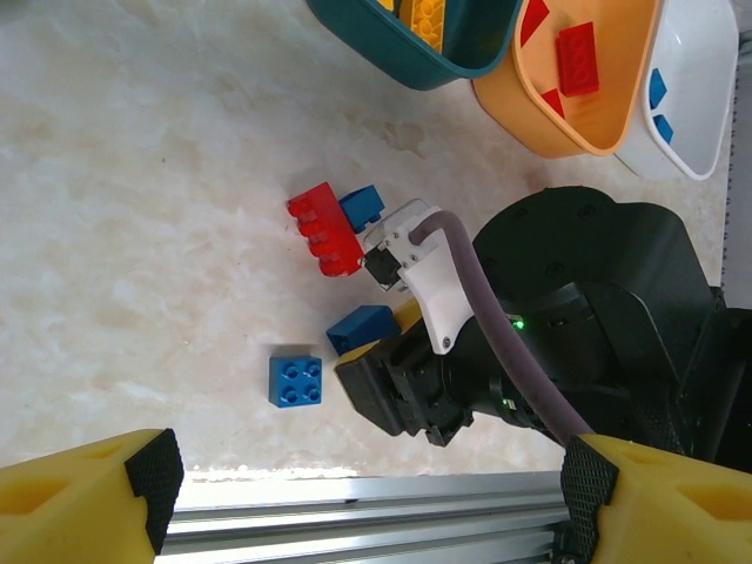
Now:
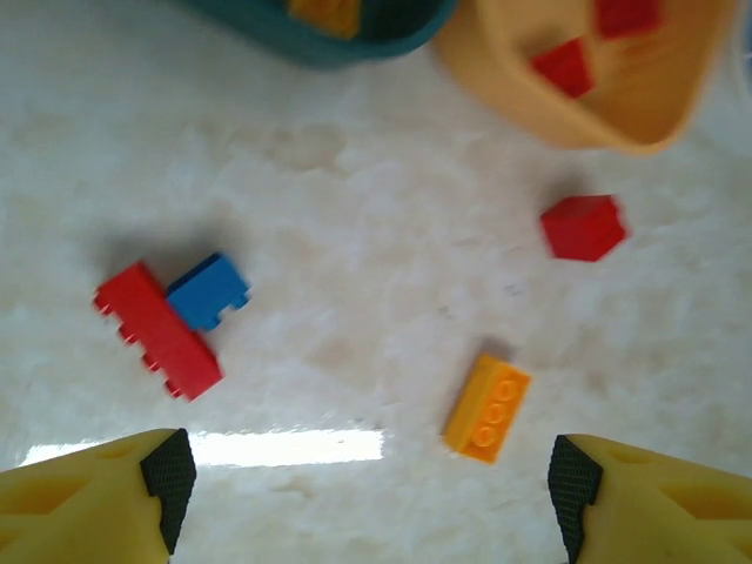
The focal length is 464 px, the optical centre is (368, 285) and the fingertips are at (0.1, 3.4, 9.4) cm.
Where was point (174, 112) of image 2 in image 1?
[332, 103]
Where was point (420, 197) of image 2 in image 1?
[465, 178]
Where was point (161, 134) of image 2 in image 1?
[324, 115]
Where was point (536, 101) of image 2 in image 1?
[543, 116]
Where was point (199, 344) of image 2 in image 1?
[355, 238]
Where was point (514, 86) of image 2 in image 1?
[532, 106]
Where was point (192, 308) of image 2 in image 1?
[354, 214]
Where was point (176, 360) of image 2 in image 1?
[343, 245]
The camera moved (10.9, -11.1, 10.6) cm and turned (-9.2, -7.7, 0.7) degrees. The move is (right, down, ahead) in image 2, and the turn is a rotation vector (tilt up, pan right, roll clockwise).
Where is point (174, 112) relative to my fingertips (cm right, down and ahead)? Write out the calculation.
Same point in image 1: (332, 103)
Lens distortion: small
With the camera's turn undone = (332, 103) rotated by (9.2, 7.7, -0.7) degrees = (391, 11)
Shift in x = 391 − 174 = 217 px
Pixels from centre = 391 − 368 = 23 px
Depth = (focal length × move right − pixels from centre × move ahead) ÷ shift = (464 × 10.9 − 23 × 10.6) ÷ 217 = (5057.6 − 243.8) ÷ 217 = 4813.8 ÷ 217 = 22.2 cm
Right of the camera ≈ -9.4 cm
Down from the camera ≈ -8.4 cm
Offset = (right, down, depth) − fingertips = (-9.4, -8.4, 22.2) − (0.1, 3.4, 9.4) = (-9.5, -11.8, 12.8) cm
Is that point where the fingertips would close? no
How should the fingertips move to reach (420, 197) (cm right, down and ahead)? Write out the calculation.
Same point in image 1: (465, 178)
Lens distortion: small
With the camera's turn undone = (465, 178) rotated by (9.2, 7.7, -0.7) degrees = (538, 88)
Shift in x = 538 − 420 = 118 px
Pixels from centre = 538 − 368 = 170 px
Depth = (focal length × move right − pixels from centre × move ahead) ÷ shift = (464 × 10.9 − 170 × 10.6) ÷ 118 = (5057.6 − 1802) ÷ 118 = 3255.6 ÷ 118 = 27.6 cm
Right of the camera = (x − centre x) × depth ÷ focal length = (420 − 368) × 27.6 ÷ 464 = 3.1 cm
Down from the camera = (y − centre y) × depth ÷ focal length = (197 − 285) × 27.6 ÷ 464 = -5.2 cm
Offset = (right, down, depth) − fingertips = (3.1, -5.2, 27.6) − (0.1, 3.4, 9.4) = (3.0, -8.6, 18.2) cm
Is that point where the fingertips would close? no
